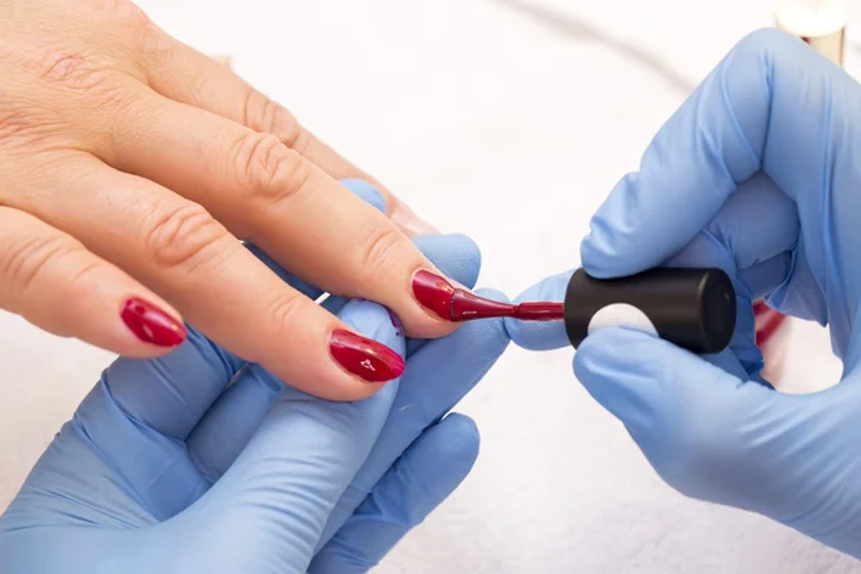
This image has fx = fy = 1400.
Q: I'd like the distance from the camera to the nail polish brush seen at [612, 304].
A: About 28.3cm
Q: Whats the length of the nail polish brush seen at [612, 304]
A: About 6.4cm
